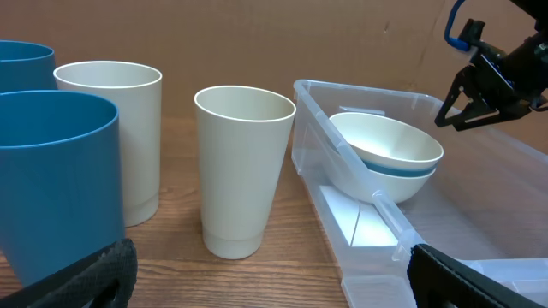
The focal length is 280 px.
Measured at the fingertips, my distance to the bowl seen at (398, 139) is 45 cm.
